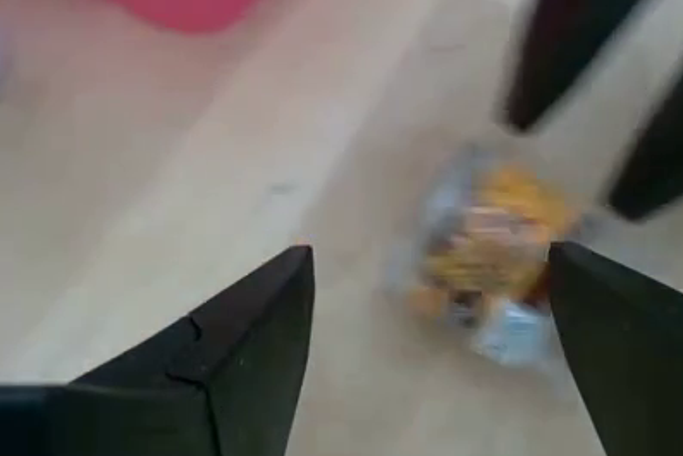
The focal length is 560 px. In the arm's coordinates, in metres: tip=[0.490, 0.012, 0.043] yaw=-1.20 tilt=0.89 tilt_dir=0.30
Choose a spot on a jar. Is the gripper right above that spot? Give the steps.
Jar: pixel (484, 253)
Spot straight below the gripper: (402, 319)
Offset right in the image ~ 0.013 m
Offset up in the image ~ 0.003 m
Image right, in the arm's axes = (cos(yaw), sin(yaw)) = (cos(-1.20), sin(-1.20)) = (0.362, -0.932)
Image up, in the arm's axes = (-sin(yaw), cos(yaw)) = (0.932, 0.362)
Move = offset right * image right + offset up * image up = 0.013 * (0.362, -0.932) + 0.003 * (0.932, 0.362) = (0.008, -0.011) m
Goal = tip + move = (0.490, 0.012) + (0.008, -0.011) = (0.498, 0.001) m
Length of the move = sqrt(0.008**2 + (-0.011)**2) = 0.014 m
Lined up (within 0.02 m)? 0.014 < 0.02, so yes
